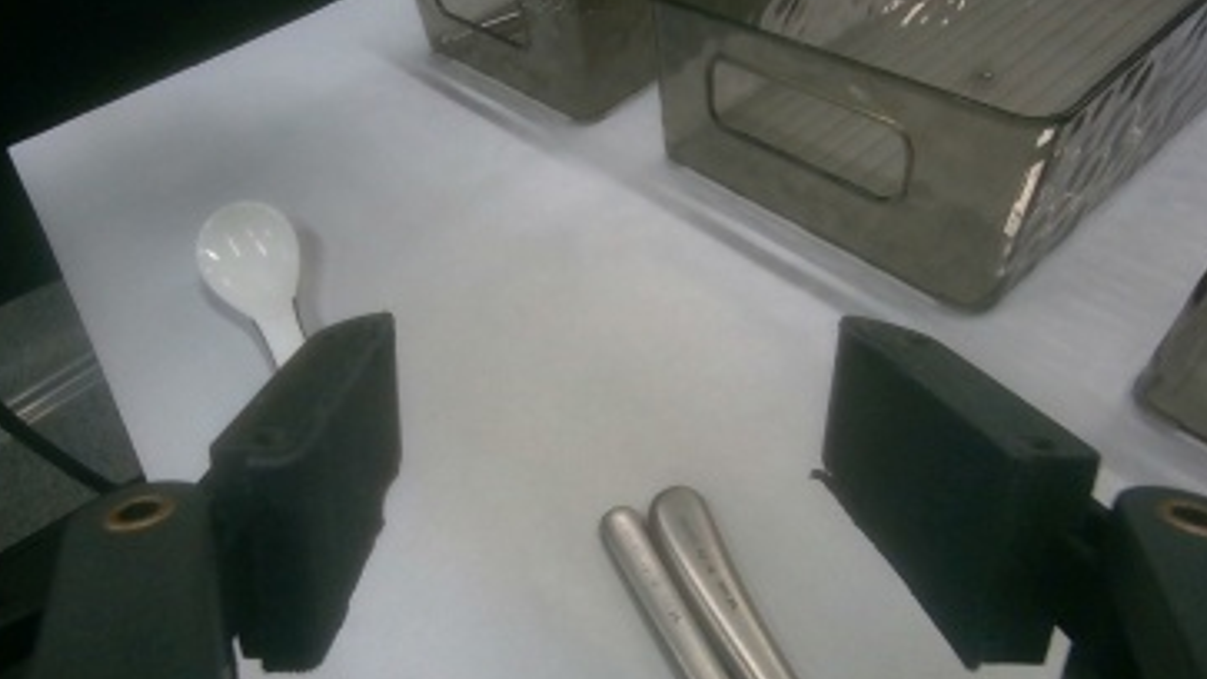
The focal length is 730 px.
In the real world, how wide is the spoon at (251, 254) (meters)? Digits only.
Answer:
0.039
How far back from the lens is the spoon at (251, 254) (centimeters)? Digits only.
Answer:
31.1
